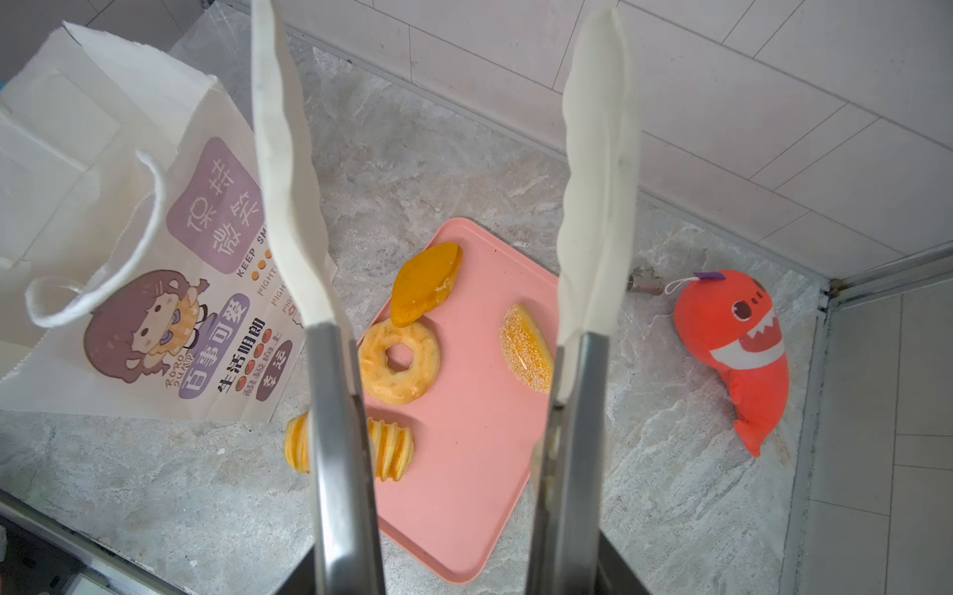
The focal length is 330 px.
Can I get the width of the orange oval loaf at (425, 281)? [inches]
About 2.8 in
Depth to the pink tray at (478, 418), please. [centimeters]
About 43.4 cm
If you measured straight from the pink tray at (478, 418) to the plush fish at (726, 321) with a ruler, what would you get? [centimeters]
About 32.2 cm
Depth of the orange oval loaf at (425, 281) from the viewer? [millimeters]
About 420 mm
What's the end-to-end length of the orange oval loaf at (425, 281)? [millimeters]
About 111 mm
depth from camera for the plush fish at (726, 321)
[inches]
About 15.9 in
